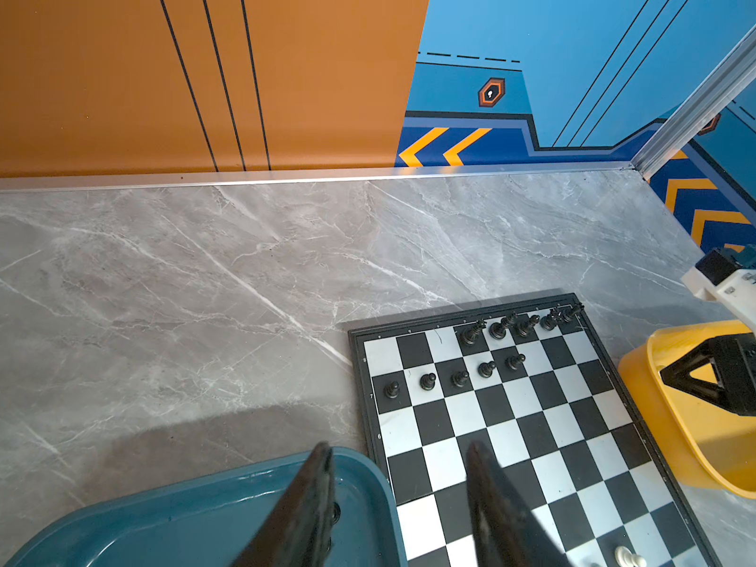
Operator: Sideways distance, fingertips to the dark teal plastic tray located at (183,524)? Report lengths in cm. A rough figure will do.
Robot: 17 cm to the left
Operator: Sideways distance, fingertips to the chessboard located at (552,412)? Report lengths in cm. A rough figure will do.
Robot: 17 cm to the right
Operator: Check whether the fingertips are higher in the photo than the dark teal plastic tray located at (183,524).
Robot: yep
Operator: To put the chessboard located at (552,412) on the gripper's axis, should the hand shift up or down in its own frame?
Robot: down
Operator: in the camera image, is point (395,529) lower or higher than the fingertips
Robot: lower
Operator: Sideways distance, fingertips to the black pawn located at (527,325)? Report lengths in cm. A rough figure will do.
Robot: 15 cm to the right
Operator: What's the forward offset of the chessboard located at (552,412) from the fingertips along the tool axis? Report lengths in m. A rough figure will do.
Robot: 0.19 m
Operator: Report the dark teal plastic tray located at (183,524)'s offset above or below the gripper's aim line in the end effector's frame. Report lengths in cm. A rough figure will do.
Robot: 19 cm down
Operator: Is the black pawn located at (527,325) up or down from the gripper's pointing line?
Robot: down
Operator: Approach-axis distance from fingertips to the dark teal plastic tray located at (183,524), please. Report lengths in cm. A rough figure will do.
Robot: 9 cm
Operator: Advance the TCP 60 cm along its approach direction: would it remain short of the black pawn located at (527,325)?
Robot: nope
